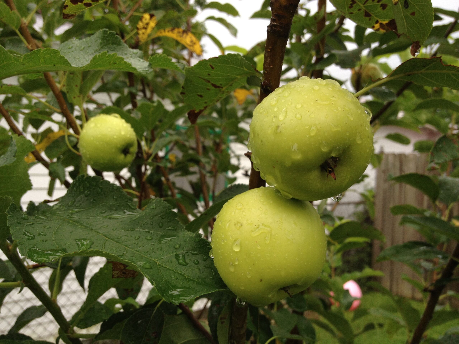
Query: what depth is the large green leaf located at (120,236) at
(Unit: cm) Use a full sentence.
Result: Seen from the camera, the large green leaf located at (120,236) lies at a depth of 23.3 cm.
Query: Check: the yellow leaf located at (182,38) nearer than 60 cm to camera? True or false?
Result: true
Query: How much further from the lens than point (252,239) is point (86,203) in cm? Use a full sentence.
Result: The depth of point (86,203) exceeds that of point (252,239) by 5.5 cm.
